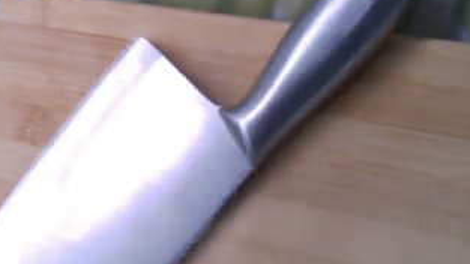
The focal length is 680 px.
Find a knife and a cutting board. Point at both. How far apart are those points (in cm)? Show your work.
Knife: at (149, 158), depth ≈ 30.9 cm
Cutting board: at (419, 222), depth ≈ 28.2 cm
Gap in the image plane ≈ 11.4 cm
Depth gap = 30.9 - 28.2 = 2.7 cm
Total distance = √(gap in the image plane² + depth gap²) = √(11.4² + 2.7²) = 11.7 cm
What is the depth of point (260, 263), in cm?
30.3
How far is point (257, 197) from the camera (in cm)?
30.6
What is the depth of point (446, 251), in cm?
27.8
